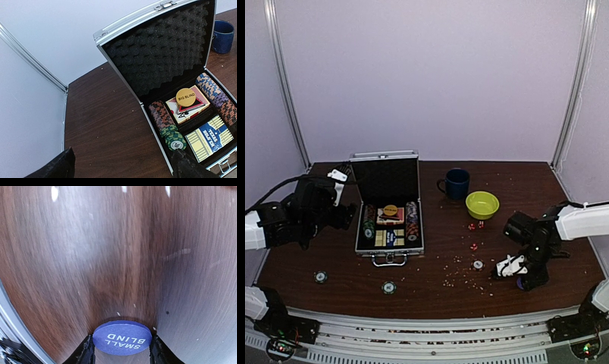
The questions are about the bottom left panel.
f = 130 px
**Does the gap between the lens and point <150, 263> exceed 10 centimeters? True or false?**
False

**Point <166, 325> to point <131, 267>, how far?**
About 5.4 centimeters apart.

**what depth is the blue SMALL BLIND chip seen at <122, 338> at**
8.4 centimeters from the camera.

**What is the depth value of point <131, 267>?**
Somewhere near 6.3 centimeters.

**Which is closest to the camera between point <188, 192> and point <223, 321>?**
The closer one is point <188, 192>.

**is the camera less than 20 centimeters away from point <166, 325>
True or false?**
True

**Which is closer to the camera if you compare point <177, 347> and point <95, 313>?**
Point <95, 313> is in front.

